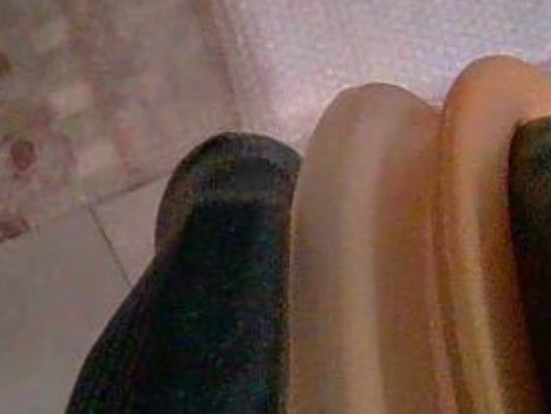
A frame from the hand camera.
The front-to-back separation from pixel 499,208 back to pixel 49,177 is 594 millimeters.
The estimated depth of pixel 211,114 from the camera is 655 millimeters.
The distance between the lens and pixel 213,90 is 653 millimeters.
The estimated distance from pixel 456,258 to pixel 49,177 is 633 millimeters.
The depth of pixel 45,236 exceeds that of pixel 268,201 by 601 millimeters.
